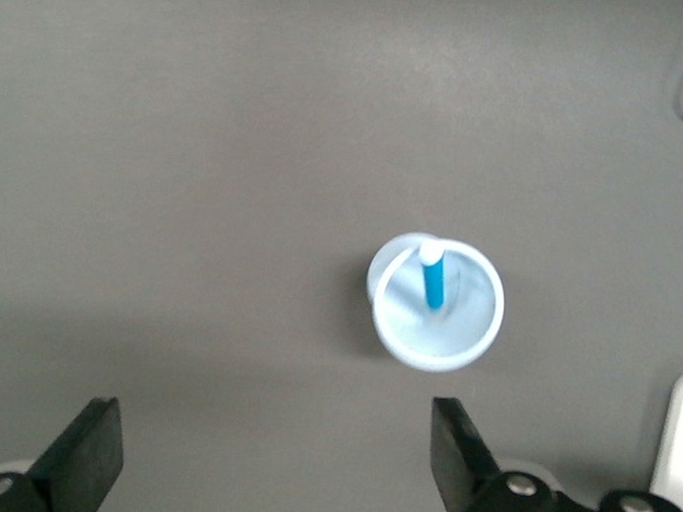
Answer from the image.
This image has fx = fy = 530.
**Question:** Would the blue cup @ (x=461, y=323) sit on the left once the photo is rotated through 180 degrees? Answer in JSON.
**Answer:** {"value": "yes"}

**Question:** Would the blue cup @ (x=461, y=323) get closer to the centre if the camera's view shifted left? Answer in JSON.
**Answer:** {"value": "no"}

